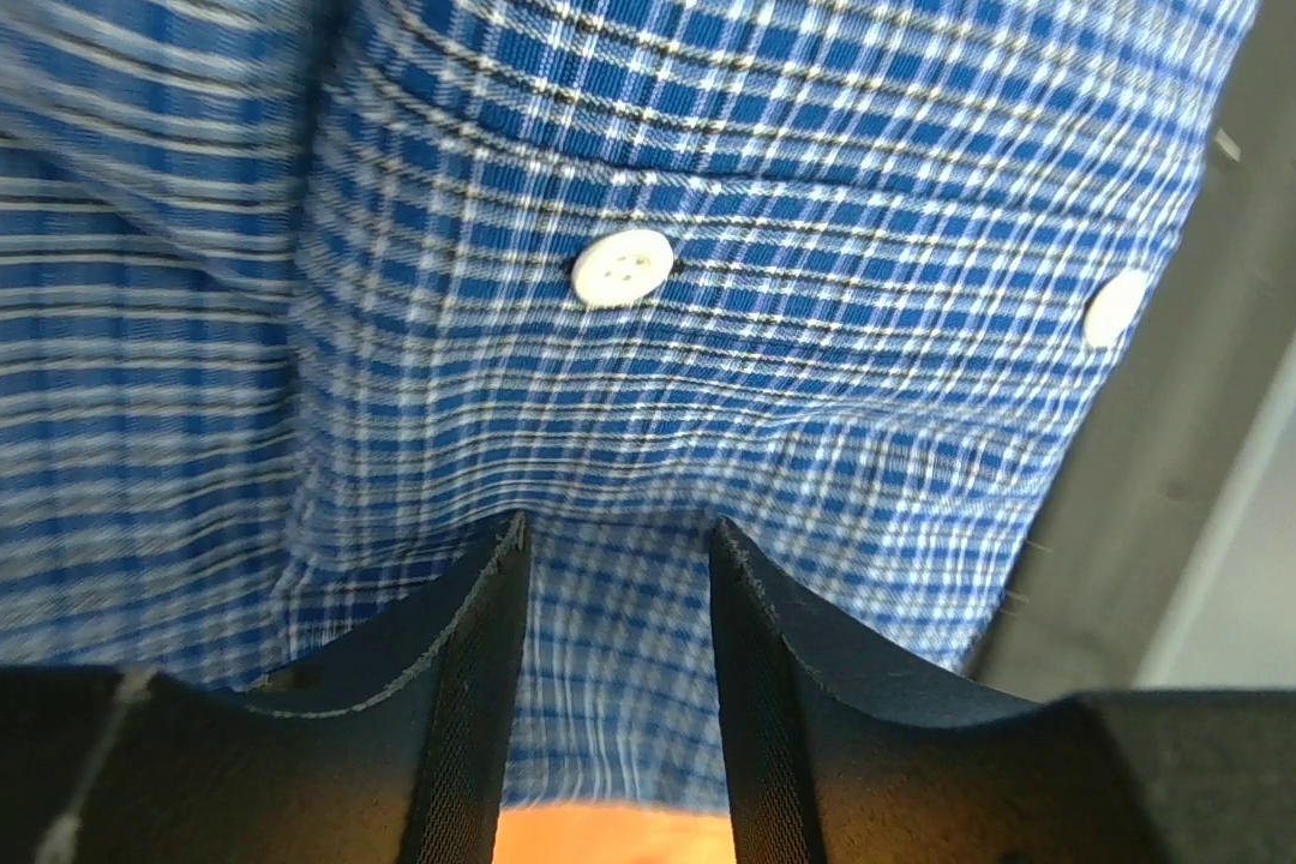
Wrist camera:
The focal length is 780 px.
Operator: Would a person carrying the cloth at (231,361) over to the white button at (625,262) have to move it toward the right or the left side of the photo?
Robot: right
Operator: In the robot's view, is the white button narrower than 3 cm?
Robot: Yes.
